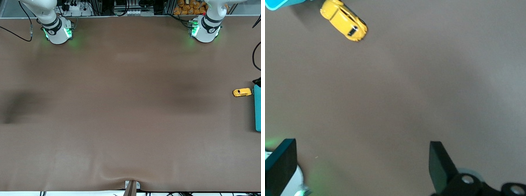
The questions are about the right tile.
Query: How much lateral travel brings the tool tip in line with the car at x=344, y=26? Round it.
Result: 2 inches left
Query: Looking at this photo, what's the depth of the car at x=344, y=26? Round it.
Result: about 18 inches
Query: From the camera's perspective on the wrist, up or down to point at the car at x=344, y=26?
Result: up
